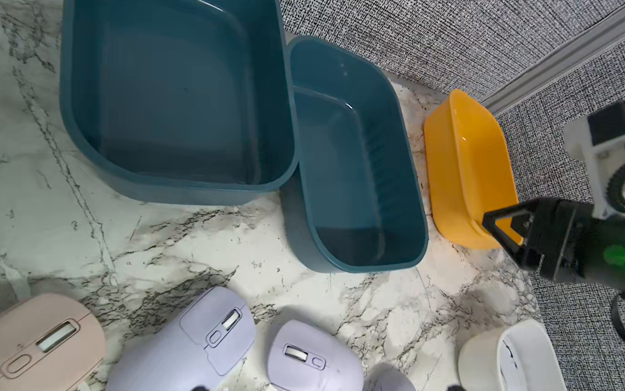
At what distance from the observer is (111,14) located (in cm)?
29.2

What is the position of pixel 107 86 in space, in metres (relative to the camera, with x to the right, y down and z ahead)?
(-0.169, -0.082, 0.268)

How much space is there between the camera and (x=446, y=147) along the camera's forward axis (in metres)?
0.454

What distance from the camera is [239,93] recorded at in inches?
13.21

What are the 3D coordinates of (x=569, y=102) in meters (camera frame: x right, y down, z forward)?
(0.504, -0.169, 0.602)

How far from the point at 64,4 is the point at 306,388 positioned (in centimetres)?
30.7

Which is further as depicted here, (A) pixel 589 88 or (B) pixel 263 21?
(A) pixel 589 88

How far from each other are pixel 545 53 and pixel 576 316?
18.93 inches

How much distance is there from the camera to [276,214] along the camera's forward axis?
0.315 metres

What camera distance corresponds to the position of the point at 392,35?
1.641 ft

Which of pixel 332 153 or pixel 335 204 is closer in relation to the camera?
pixel 335 204

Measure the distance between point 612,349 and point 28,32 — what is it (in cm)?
89.0

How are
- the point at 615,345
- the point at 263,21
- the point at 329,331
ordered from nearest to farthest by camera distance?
the point at 329,331 → the point at 263,21 → the point at 615,345

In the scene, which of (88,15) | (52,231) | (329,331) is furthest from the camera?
(329,331)

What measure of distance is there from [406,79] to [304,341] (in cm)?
48.6

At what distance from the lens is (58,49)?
10.32 inches

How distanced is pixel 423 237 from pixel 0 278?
1.131 ft

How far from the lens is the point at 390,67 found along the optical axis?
55.6cm

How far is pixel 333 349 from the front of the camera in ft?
0.864

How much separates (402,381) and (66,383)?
0.931 feet

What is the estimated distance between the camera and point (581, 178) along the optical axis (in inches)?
22.62

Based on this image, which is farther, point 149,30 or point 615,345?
point 615,345

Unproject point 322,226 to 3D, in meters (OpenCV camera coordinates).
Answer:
(0.012, 0.034, 0.338)
